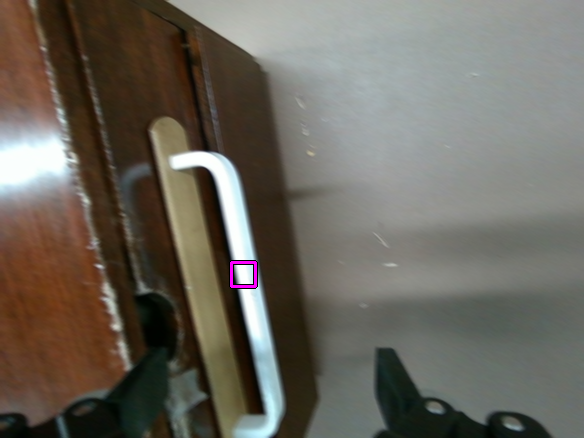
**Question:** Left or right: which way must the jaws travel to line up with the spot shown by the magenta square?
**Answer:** left

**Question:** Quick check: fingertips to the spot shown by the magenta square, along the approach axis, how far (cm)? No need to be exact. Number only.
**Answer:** 2

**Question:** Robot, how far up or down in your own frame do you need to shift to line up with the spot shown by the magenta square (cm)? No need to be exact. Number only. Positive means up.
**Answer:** 3

